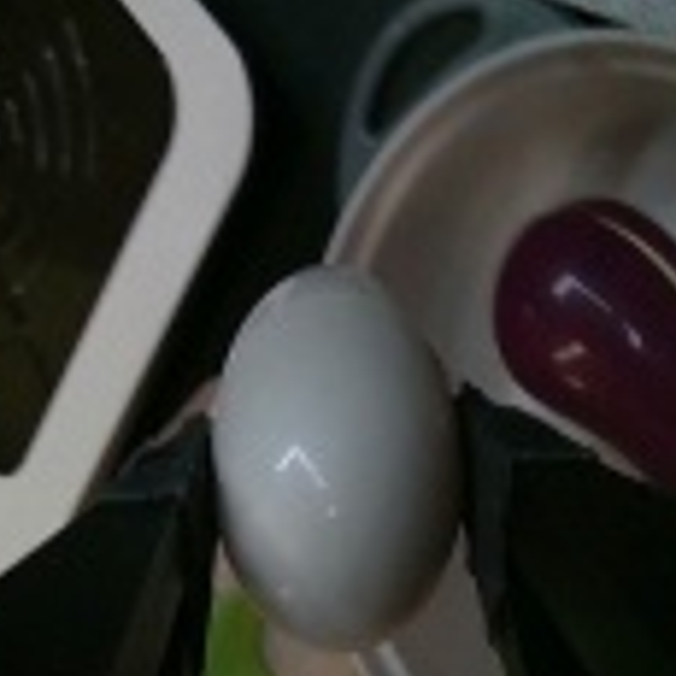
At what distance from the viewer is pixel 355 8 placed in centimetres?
25.4

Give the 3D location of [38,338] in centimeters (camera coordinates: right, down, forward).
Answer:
(-9.4, 0.0, 28.5)

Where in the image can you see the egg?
[332,449]

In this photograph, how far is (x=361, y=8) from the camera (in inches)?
9.97

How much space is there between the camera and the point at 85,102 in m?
0.27

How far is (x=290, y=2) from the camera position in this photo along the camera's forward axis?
26.3cm

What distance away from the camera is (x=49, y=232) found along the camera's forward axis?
0.28m

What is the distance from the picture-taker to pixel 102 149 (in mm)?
270

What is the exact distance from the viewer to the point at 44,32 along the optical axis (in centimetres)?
27.9

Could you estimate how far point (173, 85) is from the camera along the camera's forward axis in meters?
0.26

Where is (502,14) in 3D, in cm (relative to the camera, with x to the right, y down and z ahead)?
(4.0, -5.9, 22.6)
